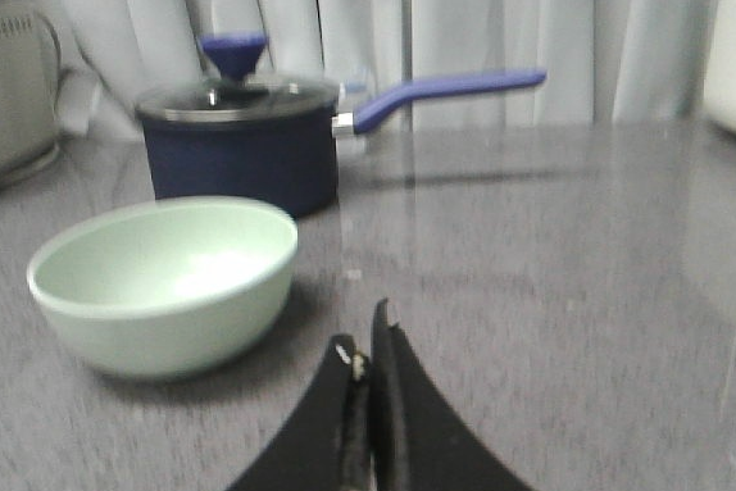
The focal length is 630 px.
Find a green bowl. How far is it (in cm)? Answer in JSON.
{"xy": [157, 290], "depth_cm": 38.7}
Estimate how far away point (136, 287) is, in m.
0.381
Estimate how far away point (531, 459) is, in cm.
24.4
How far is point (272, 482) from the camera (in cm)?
7.0
